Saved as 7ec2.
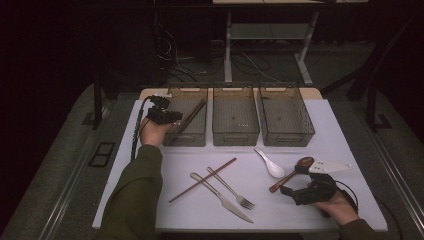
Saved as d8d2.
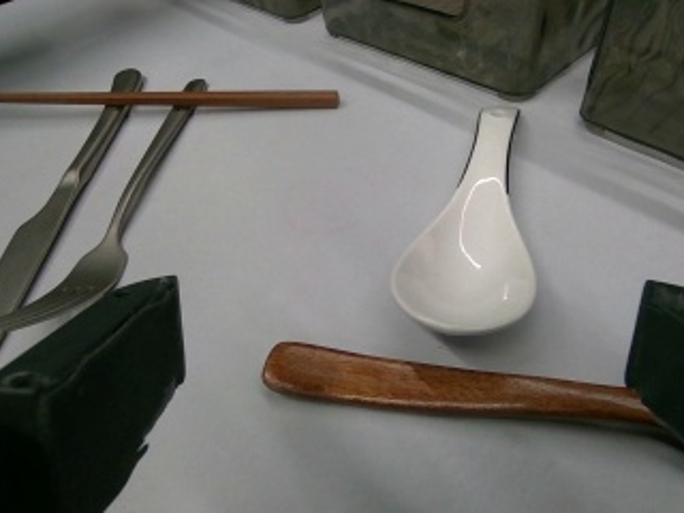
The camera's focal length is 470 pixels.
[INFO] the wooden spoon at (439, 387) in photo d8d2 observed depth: 128 mm.
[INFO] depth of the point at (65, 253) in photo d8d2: 200 mm.
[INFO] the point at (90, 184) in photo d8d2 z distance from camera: 231 mm.
